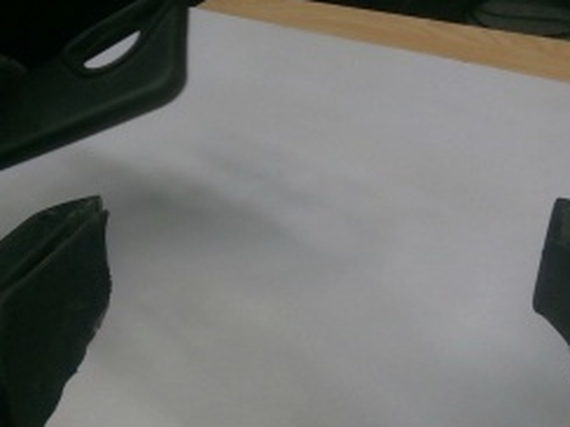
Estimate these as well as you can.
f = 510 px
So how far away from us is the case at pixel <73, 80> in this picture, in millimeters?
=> 224 mm
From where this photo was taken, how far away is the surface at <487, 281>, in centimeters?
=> 27.1 cm
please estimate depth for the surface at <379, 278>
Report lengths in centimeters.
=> 28.3 cm
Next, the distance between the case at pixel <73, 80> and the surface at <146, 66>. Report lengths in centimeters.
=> 4.5 cm
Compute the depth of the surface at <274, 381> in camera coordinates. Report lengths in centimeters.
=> 25.2 cm
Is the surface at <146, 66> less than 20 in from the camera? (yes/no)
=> yes
